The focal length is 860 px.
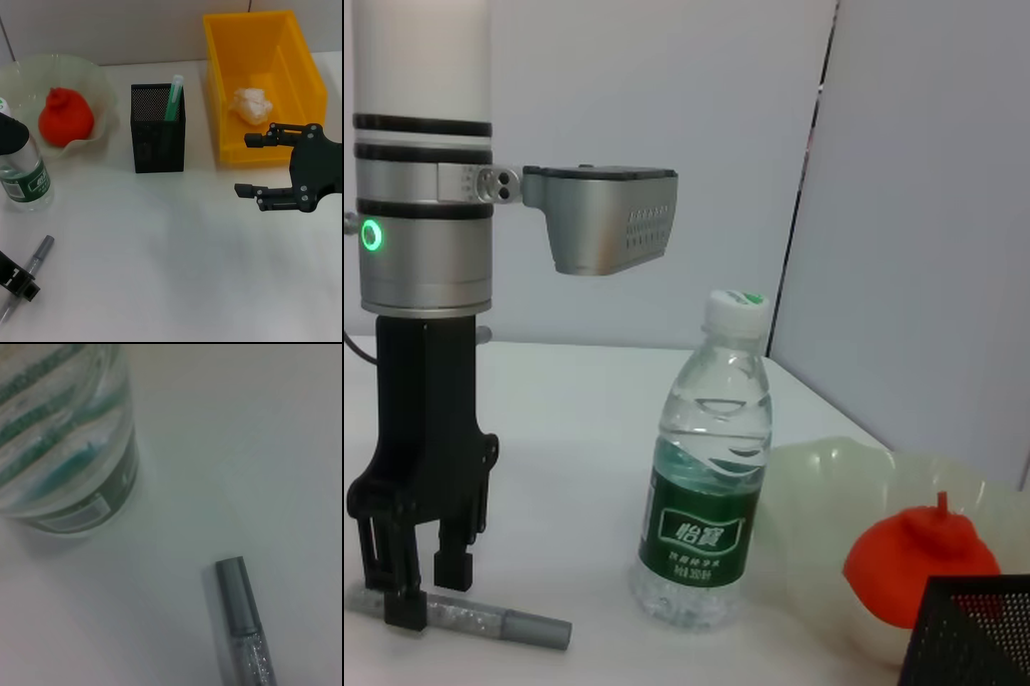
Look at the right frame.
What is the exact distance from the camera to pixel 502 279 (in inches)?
33.90

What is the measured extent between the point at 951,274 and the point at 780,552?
1.063ft

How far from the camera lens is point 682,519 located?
441 mm

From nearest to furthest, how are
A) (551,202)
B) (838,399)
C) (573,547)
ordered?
(551,202) < (573,547) < (838,399)

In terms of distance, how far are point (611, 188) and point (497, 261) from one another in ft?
1.768

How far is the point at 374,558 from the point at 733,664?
0.184m

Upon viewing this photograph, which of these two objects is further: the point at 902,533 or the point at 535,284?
the point at 535,284

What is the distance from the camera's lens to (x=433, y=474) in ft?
1.227

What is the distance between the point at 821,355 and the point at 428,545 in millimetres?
487

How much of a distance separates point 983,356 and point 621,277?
0.384m

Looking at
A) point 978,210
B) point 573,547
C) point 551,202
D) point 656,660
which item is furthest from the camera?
point 978,210

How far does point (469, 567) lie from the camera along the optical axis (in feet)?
1.464

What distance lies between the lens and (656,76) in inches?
33.13

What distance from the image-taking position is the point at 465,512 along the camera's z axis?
1.382 feet

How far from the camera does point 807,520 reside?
22.37 inches

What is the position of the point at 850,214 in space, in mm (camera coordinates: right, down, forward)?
(158, -125, 842)

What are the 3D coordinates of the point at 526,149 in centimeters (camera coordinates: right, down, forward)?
(-15.3, -18.5, 82.6)

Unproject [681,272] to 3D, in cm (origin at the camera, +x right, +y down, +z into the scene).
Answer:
(-0.5, -7.5, 92.0)

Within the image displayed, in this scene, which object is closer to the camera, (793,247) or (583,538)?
(583,538)

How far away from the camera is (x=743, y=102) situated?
0.878m

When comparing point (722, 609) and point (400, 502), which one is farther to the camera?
point (722, 609)

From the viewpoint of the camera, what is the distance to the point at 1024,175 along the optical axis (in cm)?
63.4

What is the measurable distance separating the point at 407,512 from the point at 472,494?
4.5 centimetres
